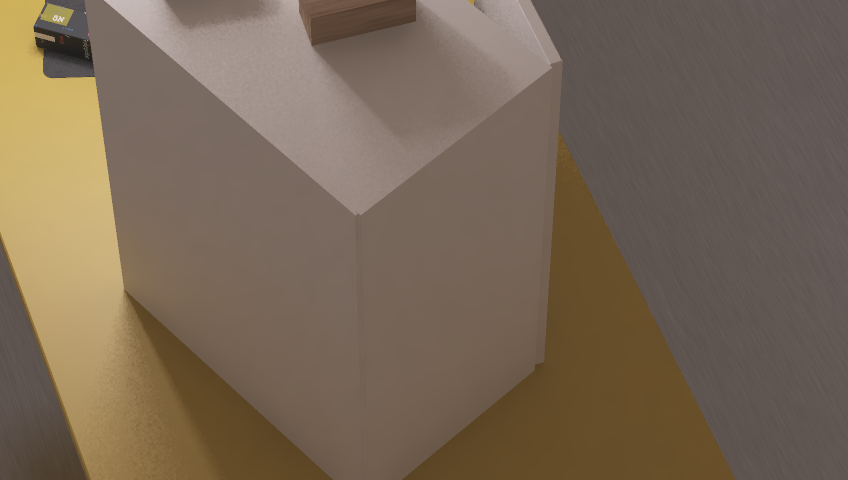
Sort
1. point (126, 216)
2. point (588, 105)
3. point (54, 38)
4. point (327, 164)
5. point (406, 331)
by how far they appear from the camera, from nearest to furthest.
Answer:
1. point (327, 164)
2. point (406, 331)
3. point (126, 216)
4. point (54, 38)
5. point (588, 105)

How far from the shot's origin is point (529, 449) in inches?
136.31

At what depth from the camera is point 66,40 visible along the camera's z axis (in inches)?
148.10

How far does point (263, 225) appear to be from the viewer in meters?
3.154

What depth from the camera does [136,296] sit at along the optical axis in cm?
357.0

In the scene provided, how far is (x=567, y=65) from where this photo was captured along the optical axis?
4732 mm

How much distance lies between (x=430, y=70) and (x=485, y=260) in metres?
0.262

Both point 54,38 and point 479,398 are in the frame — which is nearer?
point 479,398

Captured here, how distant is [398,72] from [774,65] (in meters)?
1.762

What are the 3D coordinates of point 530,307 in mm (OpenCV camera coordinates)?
(118, 75, 3403)

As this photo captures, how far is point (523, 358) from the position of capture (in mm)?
3478

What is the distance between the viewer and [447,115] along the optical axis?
9.961 feet

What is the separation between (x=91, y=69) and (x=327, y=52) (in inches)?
29.90

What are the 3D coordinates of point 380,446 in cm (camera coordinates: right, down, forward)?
(-4.7, 22.4, 334.0)

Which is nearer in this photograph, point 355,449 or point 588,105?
point 355,449

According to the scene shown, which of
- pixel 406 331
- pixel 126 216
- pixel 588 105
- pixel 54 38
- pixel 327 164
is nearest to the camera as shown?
pixel 327 164

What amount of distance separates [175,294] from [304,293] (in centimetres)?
32.9

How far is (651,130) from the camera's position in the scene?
466.0 centimetres

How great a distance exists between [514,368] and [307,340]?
0.322m

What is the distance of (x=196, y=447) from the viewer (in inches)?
136.33

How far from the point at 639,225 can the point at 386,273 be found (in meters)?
1.516

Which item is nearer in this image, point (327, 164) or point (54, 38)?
point (327, 164)

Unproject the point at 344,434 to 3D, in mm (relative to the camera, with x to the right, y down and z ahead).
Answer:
(-86, 210, 3330)
